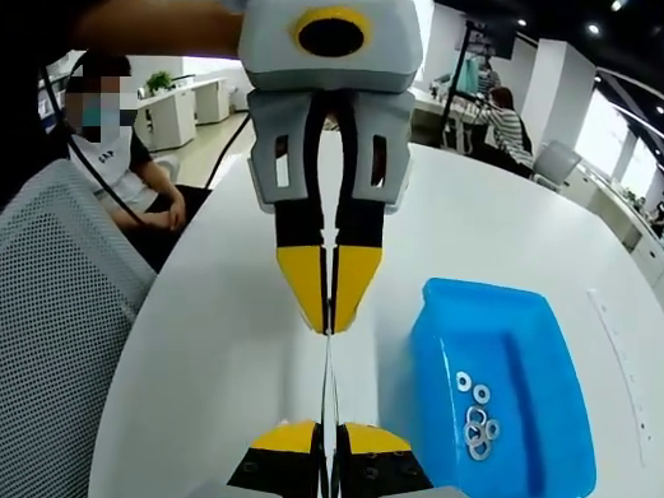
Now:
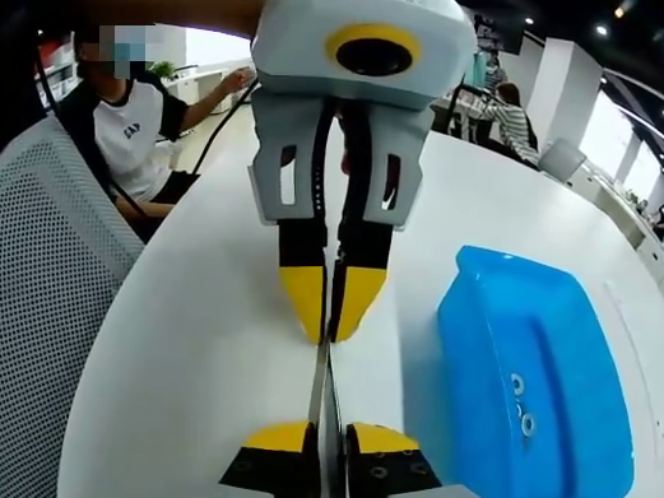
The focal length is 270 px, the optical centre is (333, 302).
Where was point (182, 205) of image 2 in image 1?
[187, 235]
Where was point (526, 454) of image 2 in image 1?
[490, 455]
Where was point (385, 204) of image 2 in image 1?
moved
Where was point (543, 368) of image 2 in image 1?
[511, 380]
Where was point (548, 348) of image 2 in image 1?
[517, 361]
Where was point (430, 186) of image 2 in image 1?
[414, 208]
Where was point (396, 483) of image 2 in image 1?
on the gripper
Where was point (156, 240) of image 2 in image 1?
[165, 269]
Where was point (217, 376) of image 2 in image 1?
[227, 390]
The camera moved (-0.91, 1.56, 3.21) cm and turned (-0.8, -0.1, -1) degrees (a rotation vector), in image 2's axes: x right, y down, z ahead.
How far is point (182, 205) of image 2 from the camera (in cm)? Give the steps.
Same point in image 1: (187, 235)
Lens distortion: too large to triangulate
Depth by eye ≈ 22.5 cm
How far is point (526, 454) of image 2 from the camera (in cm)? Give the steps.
Same point in image 1: (490, 455)
Lens distortion: too large to triangulate
Depth by eye ≈ 11.3 cm
